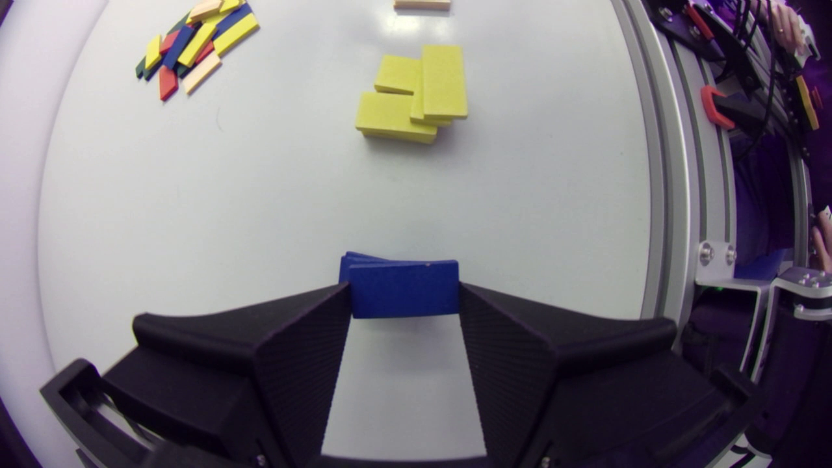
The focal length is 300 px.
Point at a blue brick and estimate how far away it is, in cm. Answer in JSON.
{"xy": [403, 287], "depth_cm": 14.0}
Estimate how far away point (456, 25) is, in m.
0.173
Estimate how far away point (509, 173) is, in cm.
16.2
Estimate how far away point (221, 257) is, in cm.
16.8
